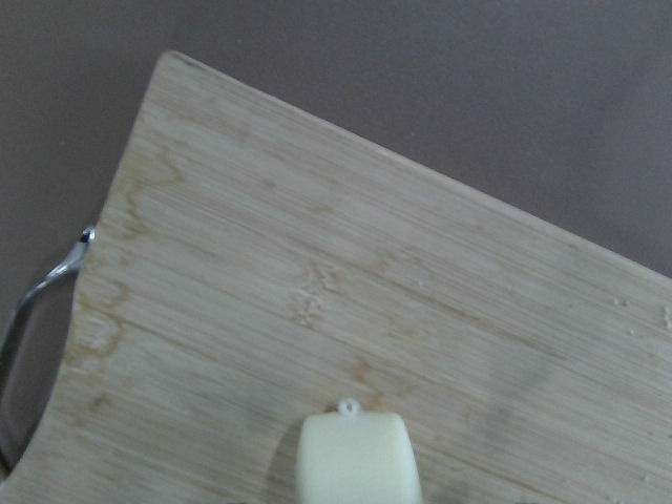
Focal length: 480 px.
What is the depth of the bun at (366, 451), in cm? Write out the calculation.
True size ≈ 3.6 cm
Edges: (297, 451), (413, 451)
Size in the image = 413 − 297 = 116 px
Depth = focal length × true size ÷ size in the image = 480 × 3.6 ÷ 116 = 14.9 cm
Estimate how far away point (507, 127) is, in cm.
17.9
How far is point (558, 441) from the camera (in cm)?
17.9
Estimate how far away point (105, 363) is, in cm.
16.9
